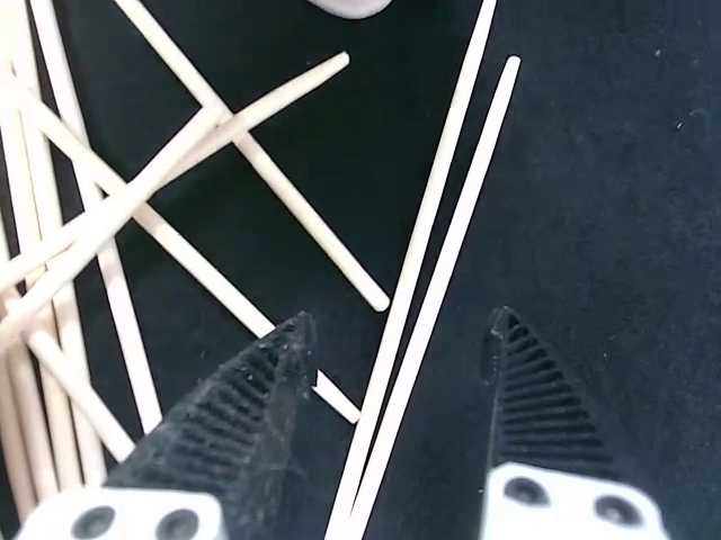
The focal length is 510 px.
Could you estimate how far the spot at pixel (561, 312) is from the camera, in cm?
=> 18.0
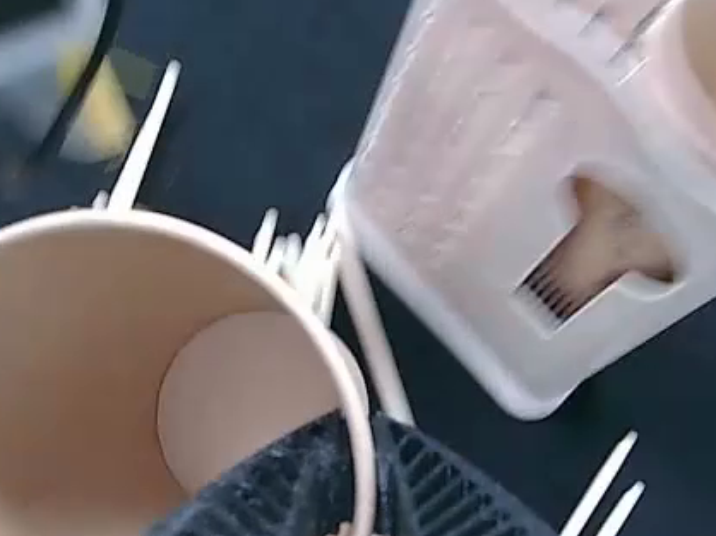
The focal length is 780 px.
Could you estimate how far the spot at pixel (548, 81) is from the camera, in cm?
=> 23.2
